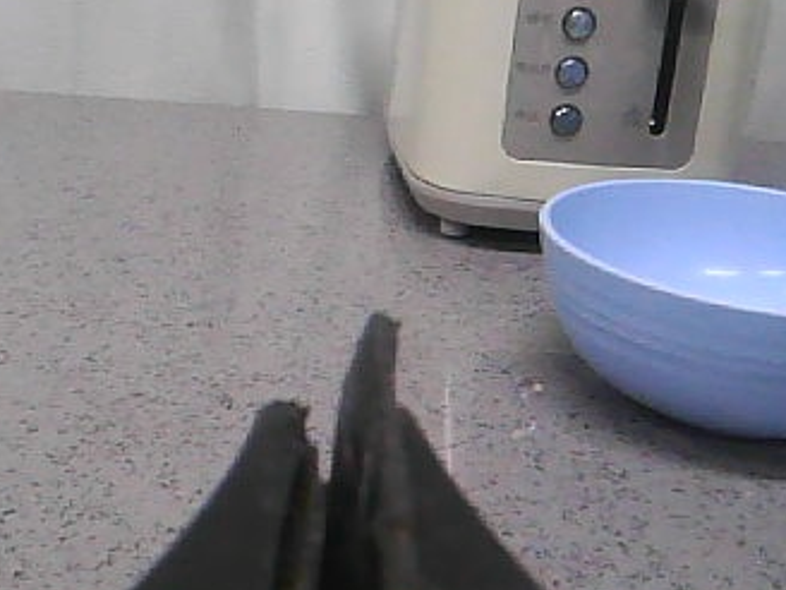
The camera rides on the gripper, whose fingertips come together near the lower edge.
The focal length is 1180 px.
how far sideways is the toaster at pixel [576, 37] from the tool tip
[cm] right: 10.1
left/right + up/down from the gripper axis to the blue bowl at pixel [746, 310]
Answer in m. right: 0.112; down: 0.062
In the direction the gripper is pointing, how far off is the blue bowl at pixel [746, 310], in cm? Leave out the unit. 19.5
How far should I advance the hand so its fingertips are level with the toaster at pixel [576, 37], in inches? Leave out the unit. 15.2
